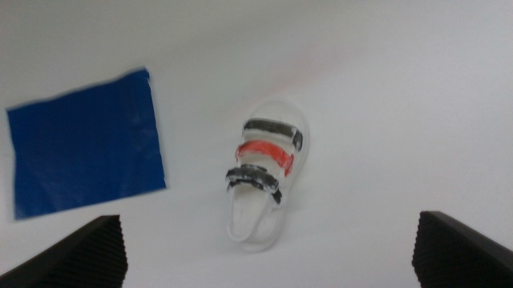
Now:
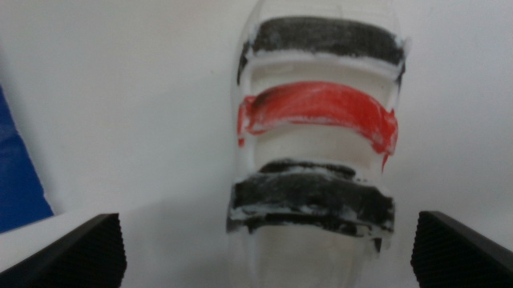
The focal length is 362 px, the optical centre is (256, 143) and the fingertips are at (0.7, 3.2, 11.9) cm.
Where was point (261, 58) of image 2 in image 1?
[246, 131]
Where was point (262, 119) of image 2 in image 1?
[242, 151]
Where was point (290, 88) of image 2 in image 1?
[252, 141]
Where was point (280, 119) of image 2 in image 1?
[246, 151]
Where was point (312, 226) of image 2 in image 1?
[249, 185]
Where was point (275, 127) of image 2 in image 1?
[245, 154]
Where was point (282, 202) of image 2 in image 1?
[240, 175]
